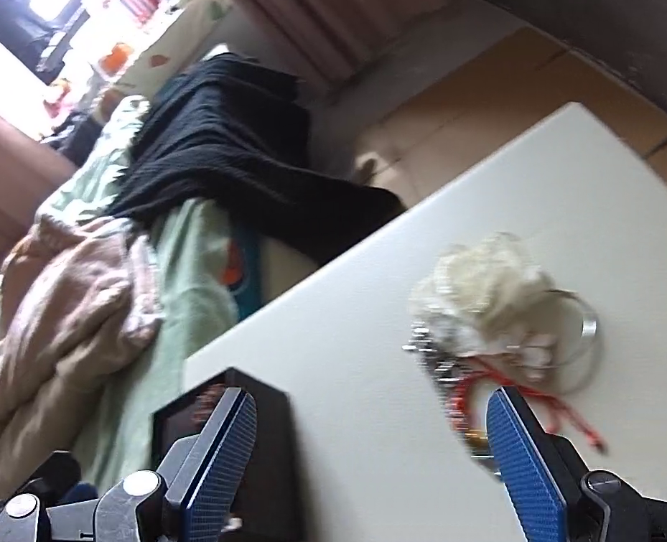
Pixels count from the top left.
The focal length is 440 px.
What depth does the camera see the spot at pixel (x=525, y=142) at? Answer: 11.4 inches
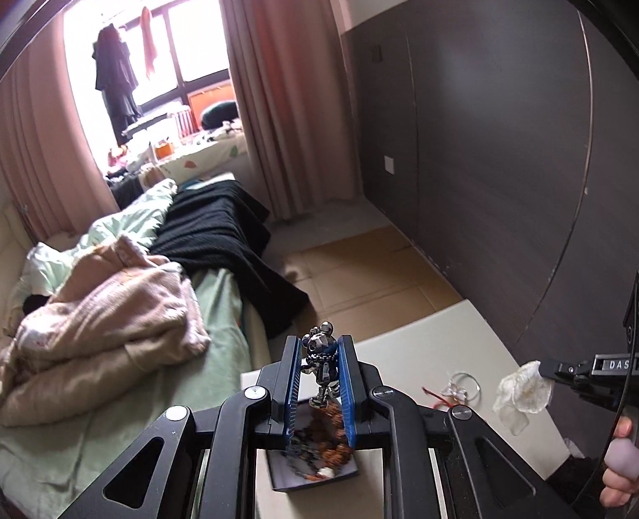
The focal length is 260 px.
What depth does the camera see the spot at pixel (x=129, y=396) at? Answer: 14.1 inches
